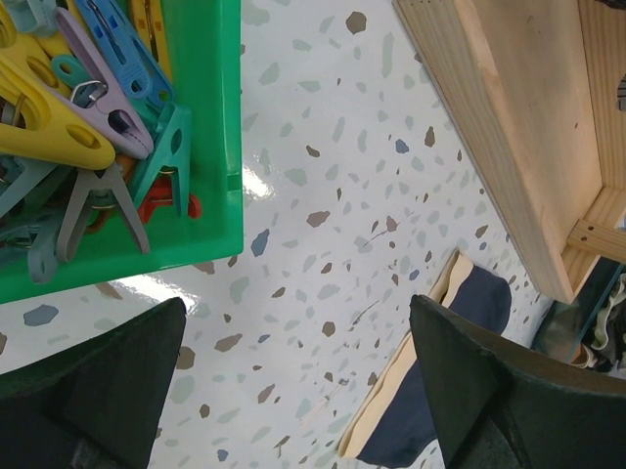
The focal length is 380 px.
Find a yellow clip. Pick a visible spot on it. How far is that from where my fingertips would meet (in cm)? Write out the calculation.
Where the fingertips would meet: at (298, 300), depth ≈ 14.8 cm
Yellow clip: at (55, 136), depth ≈ 13.0 cm
Forward = object depth - fingertip depth = 13.0 - 14.8 = -1.8 cm
Right of the fingertips ≈ -8.3 cm
Down from the fingertips ≈ -5.9 cm
Straight-line distance = √(forward² + right² + down²) = √((-1.8)² + (-8.3)² + (-5.9)²) = 10.3 cm
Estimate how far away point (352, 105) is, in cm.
29.1
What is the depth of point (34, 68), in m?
0.151
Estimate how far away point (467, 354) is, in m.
0.094
